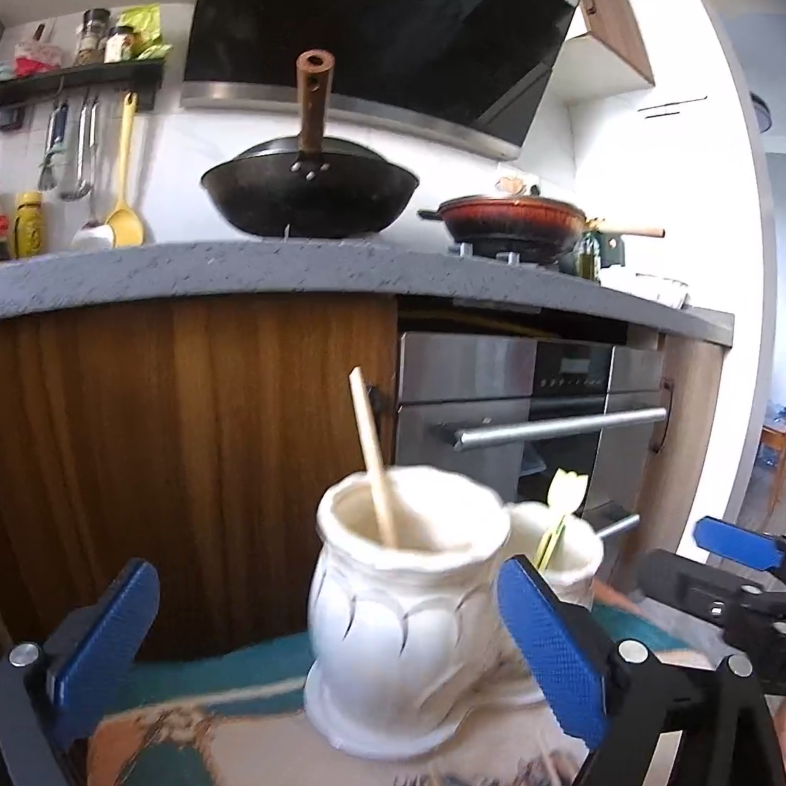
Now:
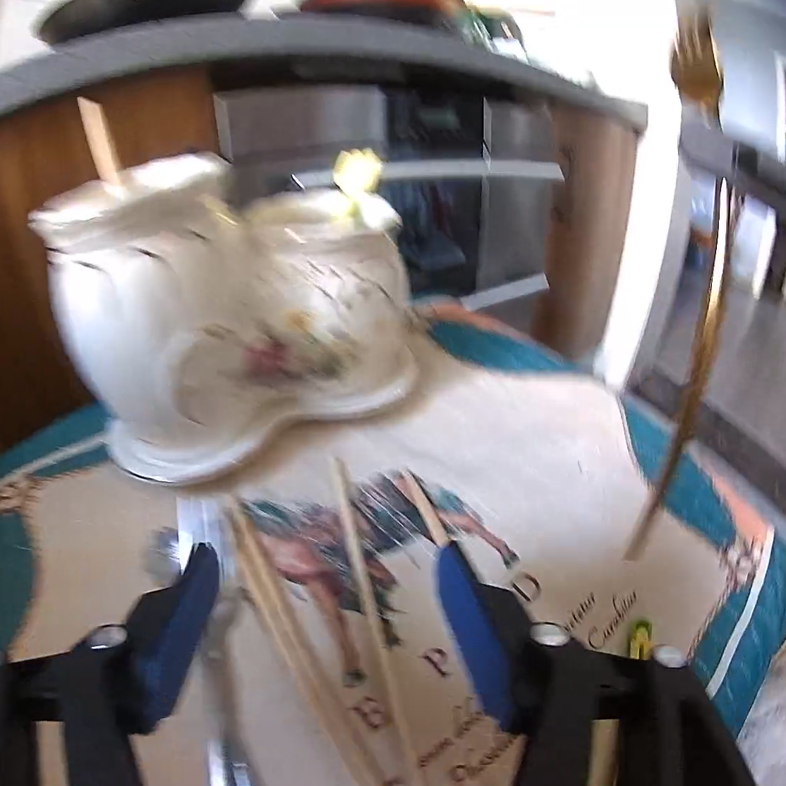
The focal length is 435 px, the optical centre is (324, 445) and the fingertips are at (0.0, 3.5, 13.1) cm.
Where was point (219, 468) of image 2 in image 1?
[424, 752]
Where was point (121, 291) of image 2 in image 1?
[413, 636]
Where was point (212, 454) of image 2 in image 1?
[419, 739]
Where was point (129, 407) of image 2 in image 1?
[365, 705]
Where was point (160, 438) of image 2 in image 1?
[380, 726]
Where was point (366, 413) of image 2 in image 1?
[535, 702]
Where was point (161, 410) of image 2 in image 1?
[401, 716]
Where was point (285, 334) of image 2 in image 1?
[510, 653]
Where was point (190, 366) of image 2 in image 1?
[444, 689]
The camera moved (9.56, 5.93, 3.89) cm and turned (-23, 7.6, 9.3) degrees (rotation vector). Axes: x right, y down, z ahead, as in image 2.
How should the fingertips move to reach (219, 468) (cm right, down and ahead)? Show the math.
Match in image 1: (424, 752)
Lens distortion: too large to triangulate
Depth by eye ~ 20.8 cm
Right of the camera = (x - centre x) * depth / focal length = (219 - 324) * 20.8 / 435 = -5.0 cm
Down from the camera = (y - centre y) * depth / focal length = (468 - 445) * 20.8 / 435 = 1.1 cm
From the fingertips = (right, down, depth) - fingertips = (-5.0, 1.1, 20.8) - (0.0, 3.5, 13.1) = (-5.0, -2.4, 7.7) cm
Between the fingers? no
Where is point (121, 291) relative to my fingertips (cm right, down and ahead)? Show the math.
Match in image 1: (413, 636)
Lens distortion: too large to triangulate
Depth by eye ~ 14.1 cm
Right of the camera ~ -7.5 cm
Down from the camera ~ -5.7 cm
From the fingertips = (right, down, depth) - fingertips = (-7.5, -5.7, 14.1) - (0.0, 3.5, 13.1) = (-7.5, -9.2, 1.0) cm
Between the fingers? no
